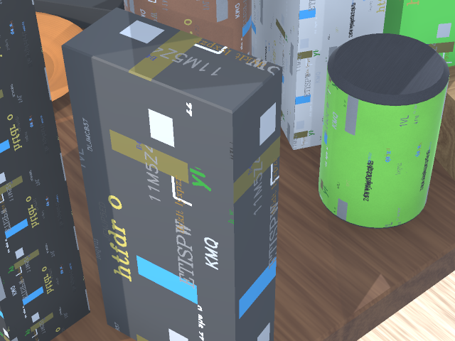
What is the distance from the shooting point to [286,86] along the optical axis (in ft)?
2.064

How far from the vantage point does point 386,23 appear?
2.066ft

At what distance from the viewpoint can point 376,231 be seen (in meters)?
0.580

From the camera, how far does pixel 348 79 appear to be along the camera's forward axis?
522 millimetres

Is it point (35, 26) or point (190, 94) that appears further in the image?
point (35, 26)

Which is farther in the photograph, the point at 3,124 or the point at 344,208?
the point at 344,208

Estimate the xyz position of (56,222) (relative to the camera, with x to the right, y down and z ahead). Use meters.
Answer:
(-0.092, 0.028, 0.470)

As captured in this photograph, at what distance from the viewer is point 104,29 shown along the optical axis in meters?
0.402

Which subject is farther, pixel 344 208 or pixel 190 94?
pixel 344 208

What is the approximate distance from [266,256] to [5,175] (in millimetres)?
136

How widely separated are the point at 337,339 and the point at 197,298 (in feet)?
0.391

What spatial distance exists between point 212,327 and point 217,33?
21.1 cm

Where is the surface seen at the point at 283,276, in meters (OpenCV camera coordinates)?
(0.035, 0.067, 0.552)

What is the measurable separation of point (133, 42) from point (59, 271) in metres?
0.159

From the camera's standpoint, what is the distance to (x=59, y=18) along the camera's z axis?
2.483ft

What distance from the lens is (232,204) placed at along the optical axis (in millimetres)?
388

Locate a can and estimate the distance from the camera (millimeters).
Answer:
(380, 128), 522 millimeters

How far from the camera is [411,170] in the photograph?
1.796 feet
